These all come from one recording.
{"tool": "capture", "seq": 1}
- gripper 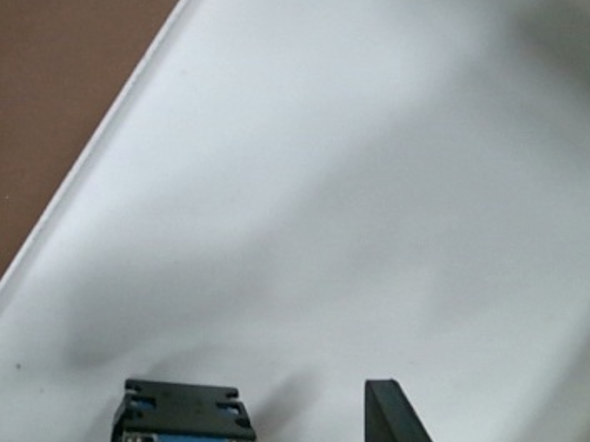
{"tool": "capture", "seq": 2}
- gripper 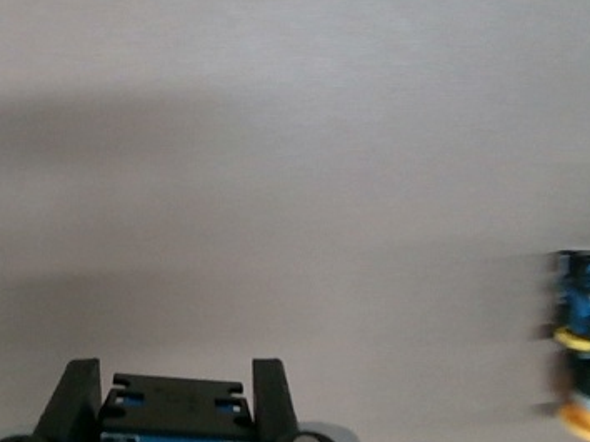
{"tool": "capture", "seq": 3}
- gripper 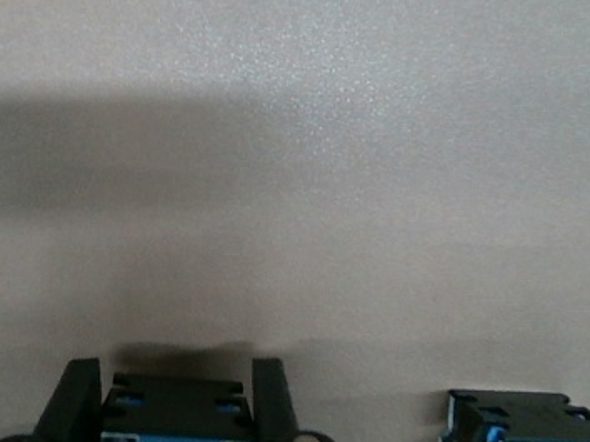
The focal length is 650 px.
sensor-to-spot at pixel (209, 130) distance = 16 cm
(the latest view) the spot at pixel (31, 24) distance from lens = 14 cm
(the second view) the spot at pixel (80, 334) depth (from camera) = 28 cm
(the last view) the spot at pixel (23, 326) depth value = 16 cm
